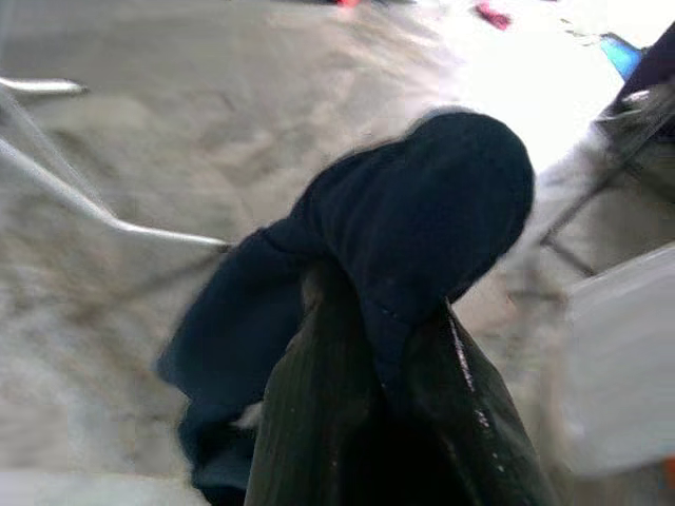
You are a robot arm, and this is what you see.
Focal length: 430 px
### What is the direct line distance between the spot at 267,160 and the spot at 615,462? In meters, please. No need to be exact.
Close to 0.93 meters.

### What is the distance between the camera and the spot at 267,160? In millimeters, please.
That's 1011 millimeters.

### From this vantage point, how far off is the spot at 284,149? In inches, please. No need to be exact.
It's about 41 inches away.

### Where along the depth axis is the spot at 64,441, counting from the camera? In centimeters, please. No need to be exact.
Maybe 61 centimeters.

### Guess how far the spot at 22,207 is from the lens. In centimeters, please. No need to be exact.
Close to 80 centimeters.

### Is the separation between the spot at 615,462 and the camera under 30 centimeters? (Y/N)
N

